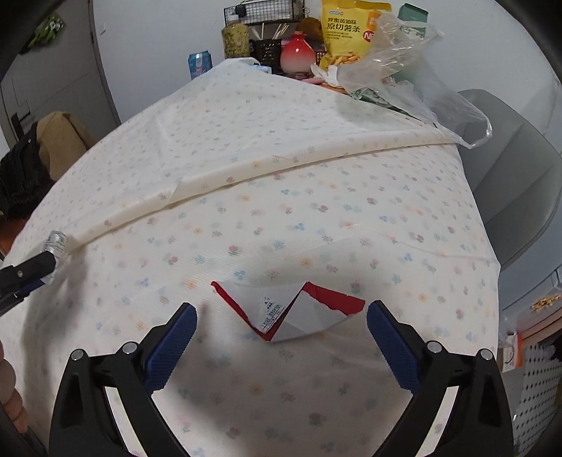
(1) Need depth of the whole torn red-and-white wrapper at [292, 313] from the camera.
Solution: Its depth is about 125 mm.
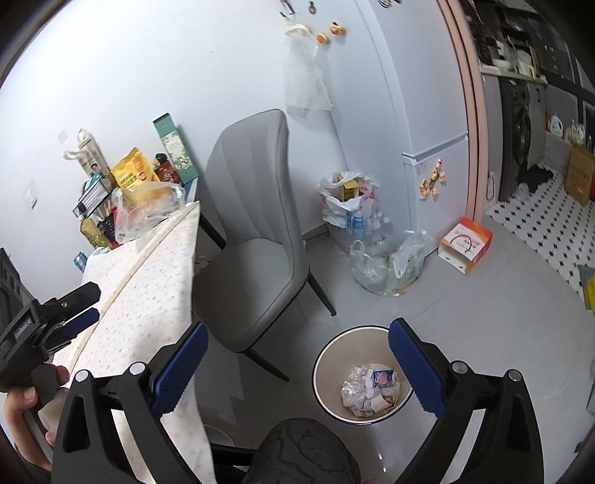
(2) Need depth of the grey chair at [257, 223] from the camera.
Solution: Its depth is about 881 mm.
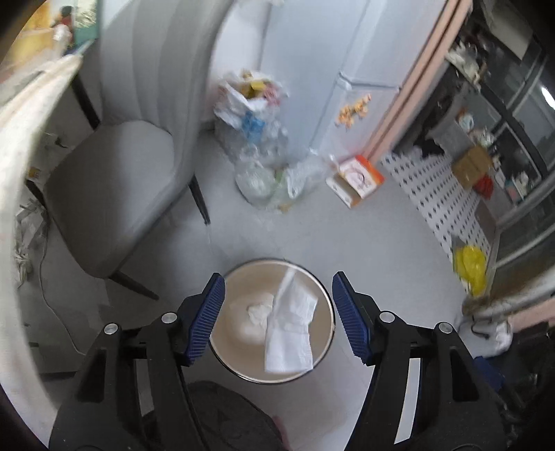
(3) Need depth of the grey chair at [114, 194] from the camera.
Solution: Its depth is about 379 mm.
